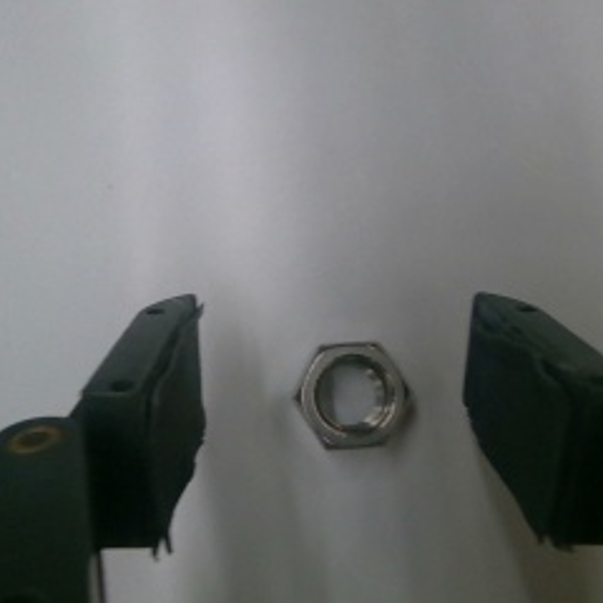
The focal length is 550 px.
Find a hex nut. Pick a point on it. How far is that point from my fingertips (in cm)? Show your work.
Where the fingertips would meet: at (328, 333), depth: about 11.2 cm
Hex nut: at (363, 433), depth: about 11.4 cm
Ahead = object depth - fingertip depth = 11.4 - 11.2 = 0.2 cm
Right of the fingertips: about 0.7 cm
Down from the fingertips: about 2.1 cm
Distance = sqrt(ahead^2 + right^2 + down^2) = sqrt(0.2^2 + 0.7^2 + 2.1^2) = 2.2 cm
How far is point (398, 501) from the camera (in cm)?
11.5
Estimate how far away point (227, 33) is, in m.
0.13
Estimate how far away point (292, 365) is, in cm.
12.0
